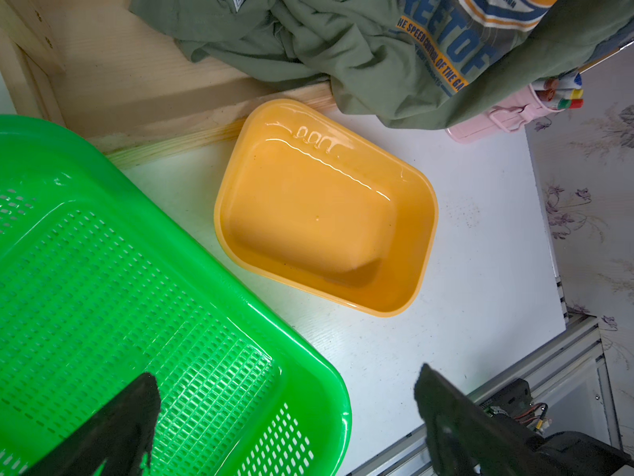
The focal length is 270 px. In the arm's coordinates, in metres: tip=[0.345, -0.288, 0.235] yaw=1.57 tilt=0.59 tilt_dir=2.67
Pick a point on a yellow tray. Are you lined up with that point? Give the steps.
Yellow tray: at (327, 214)
Going straight down, the gripper lands at: (244, 309)
Gap right in the image ≈ 0.116 m
Gap up in the image ≈ 0.087 m
Image right, in the arm's axes = (cos(yaw), sin(yaw)) = (cos(1.57), sin(1.57)) = (0.001, 1.000)
Image up, in the arm's axes = (-sin(yaw), cos(yaw)) = (-1.000, 0.001)
Move = gap right × image right + gap up × image up = 0.116 × (0.001, 1.000) + 0.087 × (-1.000, 0.001) = (-0.087, 0.116) m
New position = tip + move = (0.345, -0.288) + (-0.087, 0.116) = (0.258, -0.172) m
Length of the move = √((-0.087)² + 0.116²) = 0.145 m
Lined up (within 0.02 m)? 0.145 ≥ 0.02, so no
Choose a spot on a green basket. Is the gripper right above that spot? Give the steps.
Green basket: at (68, 293)
Going straight down, the gripper lands at: (244, 309)
Gap right in the image ≈ -0.158 m
Gap up in the image ≈ 0.005 m
Image right, in the arm's axes = (cos(yaw), sin(yaw)) = (cos(1.57), sin(1.57)) = (0.001, 1.000)
Image up, in the arm's axes = (-sin(yaw), cos(yaw)) = (-1.000, 0.001)
Move = gap right × image right + gap up × image up = -0.158 × (0.001, 1.000) + 0.005 × (-1.000, 0.001) = (-0.005, -0.158) m
New position = tip + move = (0.345, -0.288) + (-0.005, -0.158) = (0.340, -0.446) m
Length of the move = √((-0.005)² + (-0.158)²) = 0.158 m
Lined up (within 0.02 m)? 0.158 ≥ 0.02, so no
